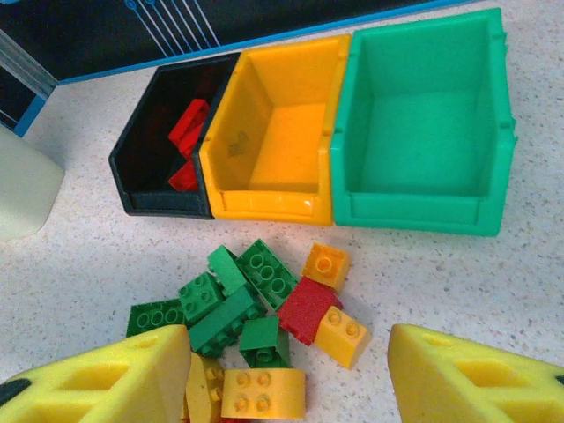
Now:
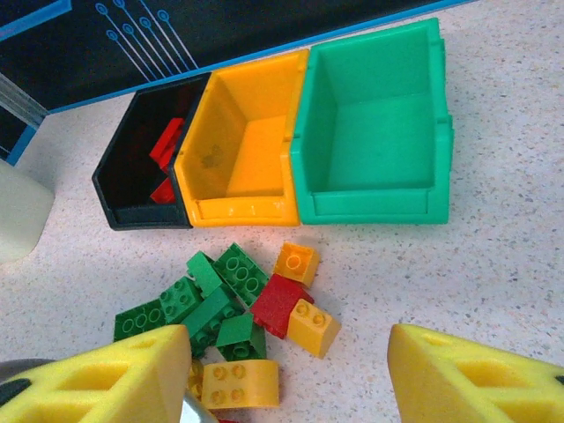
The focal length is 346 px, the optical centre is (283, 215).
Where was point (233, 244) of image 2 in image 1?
[258, 240]
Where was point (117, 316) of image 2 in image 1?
[132, 308]
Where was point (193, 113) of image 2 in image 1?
[220, 96]
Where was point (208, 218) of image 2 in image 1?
[232, 210]
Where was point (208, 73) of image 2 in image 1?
[237, 53]
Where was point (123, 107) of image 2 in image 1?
[140, 83]
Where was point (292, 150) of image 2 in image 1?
[332, 145]
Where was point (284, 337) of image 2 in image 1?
[310, 343]
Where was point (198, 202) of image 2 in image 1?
[222, 192]
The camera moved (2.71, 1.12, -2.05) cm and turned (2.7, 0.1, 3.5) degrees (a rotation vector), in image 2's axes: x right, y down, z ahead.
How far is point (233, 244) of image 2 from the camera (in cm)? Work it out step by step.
Same point in image 1: (258, 240)
Lens distortion: small
Corrected for the turn = (258, 240) rotated by (-2.7, -0.1, -3.5) degrees = (259, 258)
Parallax in x = 259 - 233 = 26 px
Pixels from centre = 259 - 283 = -24 px
Depth = (focal length × move right - pixels from centre × move ahead) / parallax = (346 × 2.71 - (-24) × (-2.05)) / 26 = (937.66 - 49.2) / 26 = 888.46 / 26 = 34.2 cm
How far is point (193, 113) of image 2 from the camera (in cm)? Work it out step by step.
Same point in image 1: (220, 96)
Lens distortion: small
Corrected for the turn = (220, 96) rotated by (-2.7, -0.1, -3.5) degrees = (214, 118)
Parallax in x = 214 - 193 = 21 px
Pixels from centre = 214 - 283 = -69 px
Depth = (focal length × move right - pixels from centre × move ahead) / parallax = (346 × 2.71 - (-69) × (-2.05)) / 21 = (937.66 - 141.45) / 21 = 796.21 / 21 = 37.9 cm
